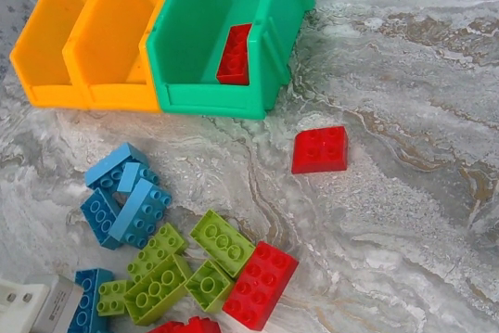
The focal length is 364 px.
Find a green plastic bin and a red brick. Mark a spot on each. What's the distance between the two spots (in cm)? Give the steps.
Green plastic bin: pixel (208, 96), depth ≈ 33.7 cm
Red brick: pixel (236, 53), depth ≈ 36.5 cm
Gap in the image plane ≈ 5.9 cm
Depth gap = 36.5 - 33.7 = 2.8 cm
Total distance = √(gap in the image plane² + depth gap²) = √(5.9² + 2.8²) = 6.5 cm
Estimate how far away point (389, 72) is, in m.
0.32
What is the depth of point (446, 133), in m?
0.28
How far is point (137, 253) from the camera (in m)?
0.37
